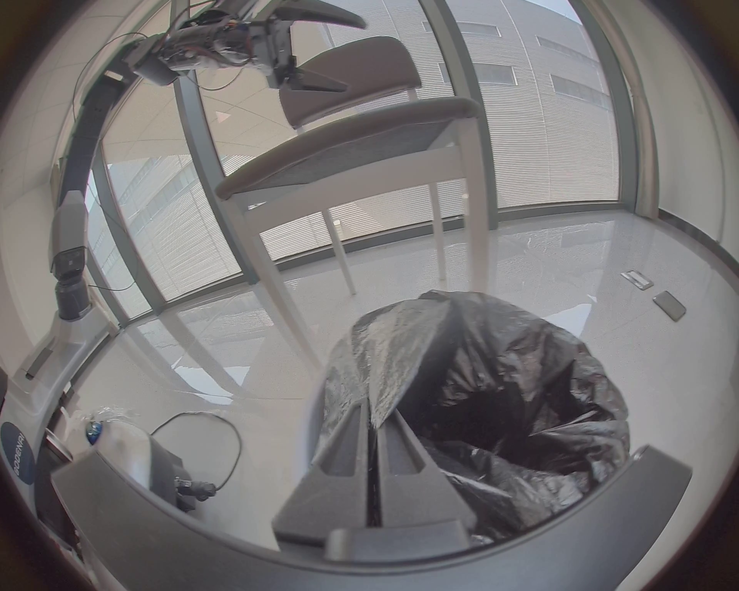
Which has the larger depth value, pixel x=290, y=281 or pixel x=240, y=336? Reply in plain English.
It would be pixel x=290, y=281.

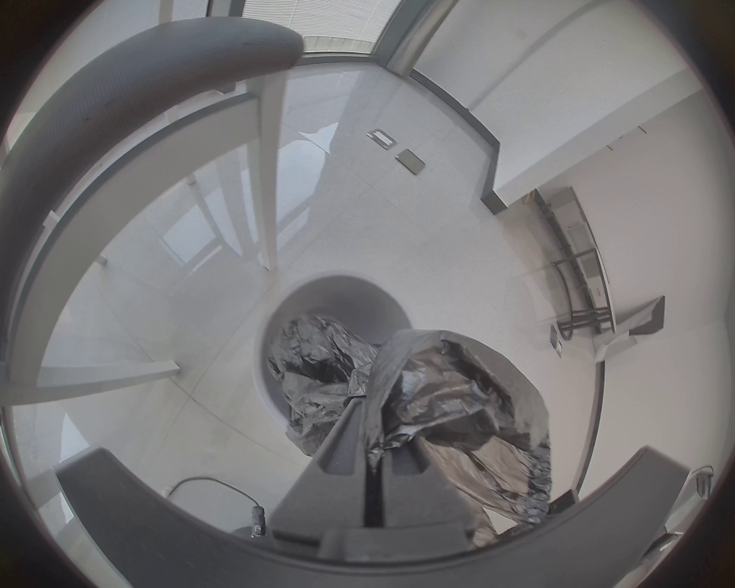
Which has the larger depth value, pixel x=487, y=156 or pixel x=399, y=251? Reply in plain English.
It would be pixel x=487, y=156.

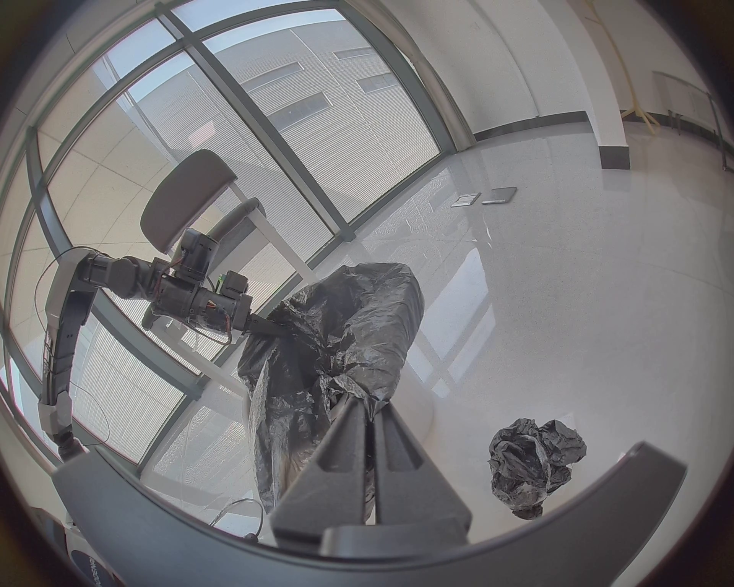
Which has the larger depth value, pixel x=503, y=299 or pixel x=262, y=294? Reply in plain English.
It would be pixel x=262, y=294.

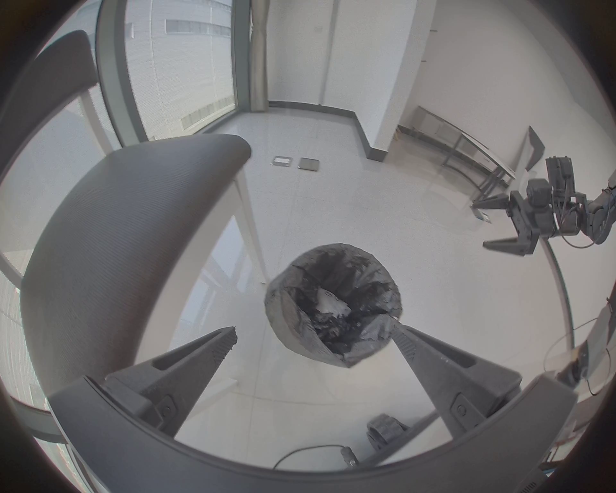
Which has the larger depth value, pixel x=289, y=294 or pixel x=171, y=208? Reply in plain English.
It would be pixel x=289, y=294.

